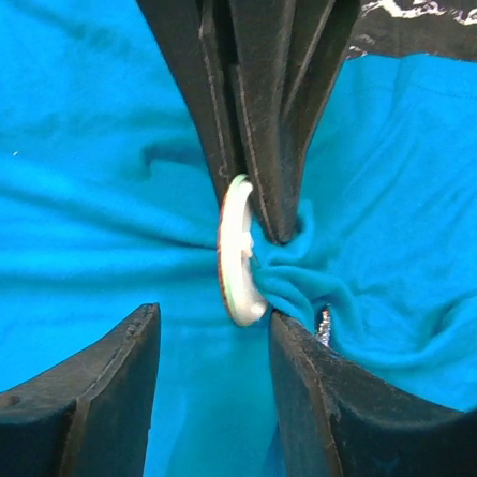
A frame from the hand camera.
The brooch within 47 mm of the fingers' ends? Yes.
